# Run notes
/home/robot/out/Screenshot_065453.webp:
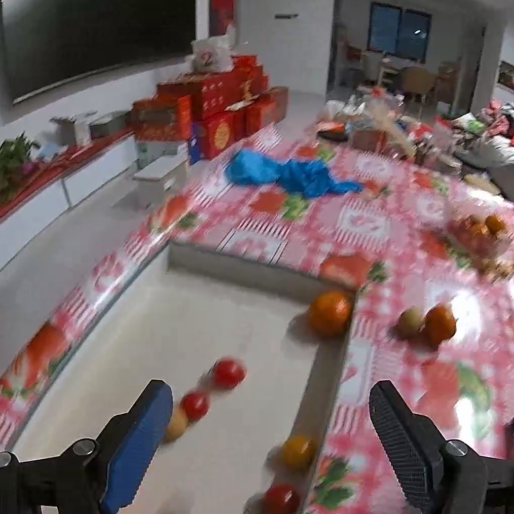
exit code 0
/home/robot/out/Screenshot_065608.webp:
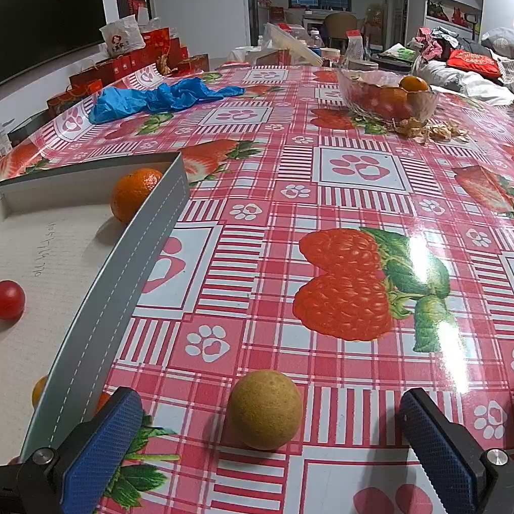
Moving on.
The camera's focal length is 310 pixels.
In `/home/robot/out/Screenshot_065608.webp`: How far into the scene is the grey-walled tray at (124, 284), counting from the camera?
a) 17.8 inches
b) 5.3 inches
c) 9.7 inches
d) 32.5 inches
b) 5.3 inches
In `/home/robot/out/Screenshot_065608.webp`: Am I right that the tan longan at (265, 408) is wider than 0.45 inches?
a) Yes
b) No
a) Yes
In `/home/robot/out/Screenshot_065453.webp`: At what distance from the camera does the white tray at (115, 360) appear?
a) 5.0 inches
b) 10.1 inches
b) 10.1 inches
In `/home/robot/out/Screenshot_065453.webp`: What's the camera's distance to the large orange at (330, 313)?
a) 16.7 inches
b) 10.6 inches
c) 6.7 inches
b) 10.6 inches
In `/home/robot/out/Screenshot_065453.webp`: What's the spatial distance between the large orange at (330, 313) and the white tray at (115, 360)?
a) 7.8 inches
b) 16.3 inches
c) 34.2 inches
a) 7.8 inches
